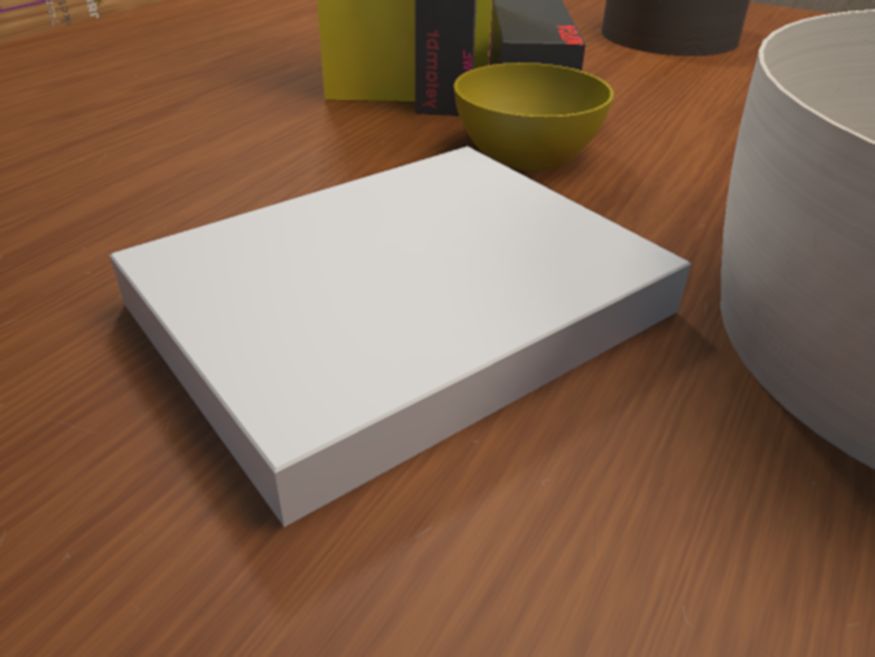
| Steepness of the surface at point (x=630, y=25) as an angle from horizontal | 90 deg |
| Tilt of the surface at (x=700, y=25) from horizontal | 90 deg |
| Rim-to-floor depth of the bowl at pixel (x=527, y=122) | 0.03 meters |
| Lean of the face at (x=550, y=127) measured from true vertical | 9 deg |
